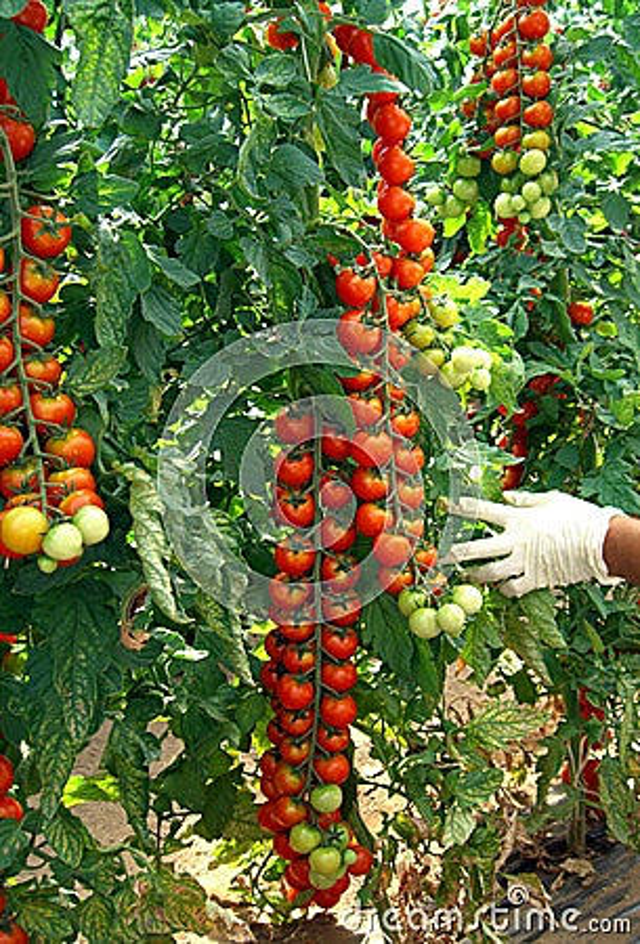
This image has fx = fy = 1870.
Question: Quick one: depth of the white glove?
Answer: approximately 2.48 metres

